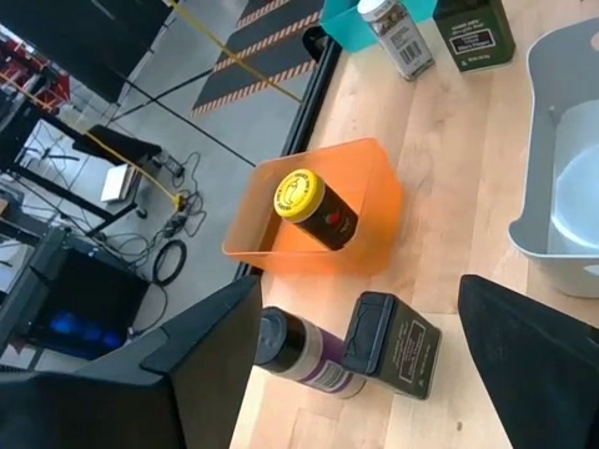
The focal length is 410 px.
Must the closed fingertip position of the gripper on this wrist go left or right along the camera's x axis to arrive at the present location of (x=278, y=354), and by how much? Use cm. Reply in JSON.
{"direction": "left", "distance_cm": 3.0}

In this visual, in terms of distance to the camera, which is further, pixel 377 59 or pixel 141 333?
pixel 141 333

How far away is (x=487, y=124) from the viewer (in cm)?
39.8

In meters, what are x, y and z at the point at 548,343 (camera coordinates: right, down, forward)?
(0.043, 0.021, 0.067)

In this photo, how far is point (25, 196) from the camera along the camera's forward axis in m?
3.232

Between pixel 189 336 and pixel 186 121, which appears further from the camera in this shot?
pixel 186 121

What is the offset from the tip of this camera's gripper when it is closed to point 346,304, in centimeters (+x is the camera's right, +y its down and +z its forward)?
(3.1, 6.0, 29.0)

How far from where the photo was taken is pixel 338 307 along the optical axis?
0.403m

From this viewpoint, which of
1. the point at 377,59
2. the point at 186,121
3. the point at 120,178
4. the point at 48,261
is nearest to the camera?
the point at 377,59

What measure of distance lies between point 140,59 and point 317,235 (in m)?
5.635

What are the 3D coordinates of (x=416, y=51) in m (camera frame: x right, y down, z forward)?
(0.140, -0.207, 0.477)

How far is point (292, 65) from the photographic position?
2664 mm

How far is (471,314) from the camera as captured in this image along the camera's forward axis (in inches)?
3.78

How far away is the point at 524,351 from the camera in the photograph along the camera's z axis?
75 mm

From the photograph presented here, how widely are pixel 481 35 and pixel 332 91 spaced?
0.249 meters

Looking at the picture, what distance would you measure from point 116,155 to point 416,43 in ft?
9.460

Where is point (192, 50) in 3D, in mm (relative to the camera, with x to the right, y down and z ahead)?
(-1106, -1809, 4266)

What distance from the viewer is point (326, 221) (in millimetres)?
359

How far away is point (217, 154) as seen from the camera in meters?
2.729

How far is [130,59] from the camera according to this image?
511.5 cm

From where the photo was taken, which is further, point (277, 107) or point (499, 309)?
point (277, 107)

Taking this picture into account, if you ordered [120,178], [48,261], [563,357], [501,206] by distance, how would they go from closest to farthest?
[563,357]
[501,206]
[48,261]
[120,178]

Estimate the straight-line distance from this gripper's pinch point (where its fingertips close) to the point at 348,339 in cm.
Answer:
17.7

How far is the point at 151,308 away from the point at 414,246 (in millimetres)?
2163

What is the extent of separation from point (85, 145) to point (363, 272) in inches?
123.47

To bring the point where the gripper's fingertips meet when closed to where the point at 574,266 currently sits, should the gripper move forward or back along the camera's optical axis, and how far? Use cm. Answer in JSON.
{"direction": "forward", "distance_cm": 11.5}

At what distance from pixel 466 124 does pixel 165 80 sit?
4470 mm
